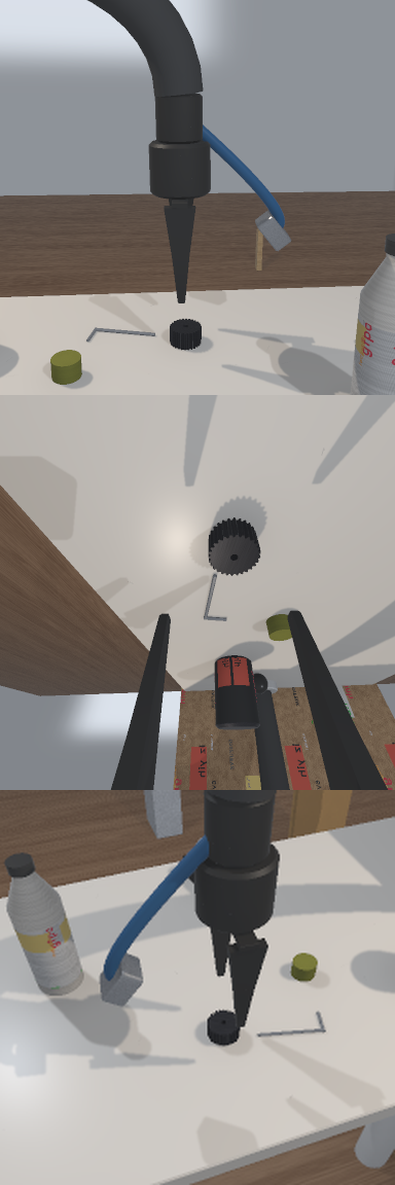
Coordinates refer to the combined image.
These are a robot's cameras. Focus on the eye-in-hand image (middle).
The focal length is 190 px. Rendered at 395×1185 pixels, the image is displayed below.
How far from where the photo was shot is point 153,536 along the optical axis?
16.0cm

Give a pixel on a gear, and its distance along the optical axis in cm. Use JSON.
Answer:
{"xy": [232, 544], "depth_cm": 13.5}

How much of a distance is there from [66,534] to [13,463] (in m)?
0.050

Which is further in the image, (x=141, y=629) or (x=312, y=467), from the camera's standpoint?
(x=141, y=629)

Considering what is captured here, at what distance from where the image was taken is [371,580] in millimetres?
186

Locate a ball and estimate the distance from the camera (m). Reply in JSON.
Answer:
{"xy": [260, 683], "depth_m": 0.406}

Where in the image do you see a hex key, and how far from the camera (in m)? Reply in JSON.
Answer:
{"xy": [209, 602], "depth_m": 0.221}

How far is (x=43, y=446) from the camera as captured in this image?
0.118m

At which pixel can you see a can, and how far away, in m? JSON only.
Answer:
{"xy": [234, 694], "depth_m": 0.310}

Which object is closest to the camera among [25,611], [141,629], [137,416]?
[137,416]

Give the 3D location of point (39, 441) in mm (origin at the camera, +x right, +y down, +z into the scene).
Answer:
(-88, -85, 116)

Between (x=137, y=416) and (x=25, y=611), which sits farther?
(x=25, y=611)

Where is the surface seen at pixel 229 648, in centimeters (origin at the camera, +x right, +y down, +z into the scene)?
(5.9, 9.9, 33.1)

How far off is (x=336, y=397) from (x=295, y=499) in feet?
0.166

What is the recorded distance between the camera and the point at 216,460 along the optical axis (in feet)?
0.378

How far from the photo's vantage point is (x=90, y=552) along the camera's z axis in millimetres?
177

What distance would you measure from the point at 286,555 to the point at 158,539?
0.373 ft

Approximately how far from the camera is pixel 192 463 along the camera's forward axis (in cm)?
11.8

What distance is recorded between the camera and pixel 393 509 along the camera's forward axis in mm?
129

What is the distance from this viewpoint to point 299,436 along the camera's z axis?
103 millimetres

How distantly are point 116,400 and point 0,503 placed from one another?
142.4cm

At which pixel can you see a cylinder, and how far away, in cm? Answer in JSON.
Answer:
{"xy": [279, 627], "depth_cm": 23.1}
